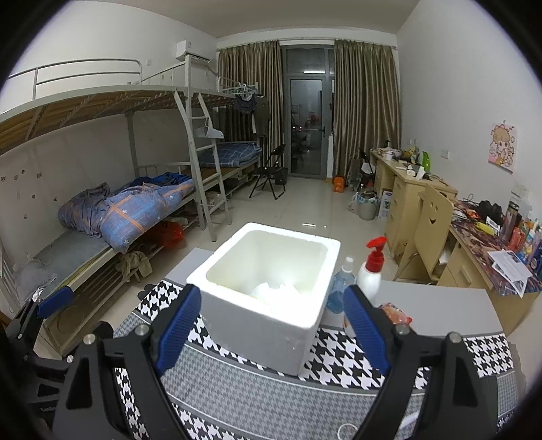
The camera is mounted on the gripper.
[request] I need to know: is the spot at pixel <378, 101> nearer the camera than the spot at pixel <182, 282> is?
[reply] No
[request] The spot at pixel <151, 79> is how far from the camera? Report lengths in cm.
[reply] 187
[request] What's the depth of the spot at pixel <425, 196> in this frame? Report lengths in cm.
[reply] 98
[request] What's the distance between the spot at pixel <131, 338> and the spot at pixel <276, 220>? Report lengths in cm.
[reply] 234
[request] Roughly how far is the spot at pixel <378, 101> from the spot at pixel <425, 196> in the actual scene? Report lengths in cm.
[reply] 274
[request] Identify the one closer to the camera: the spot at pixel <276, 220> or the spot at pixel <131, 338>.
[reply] spot at pixel <131, 338>
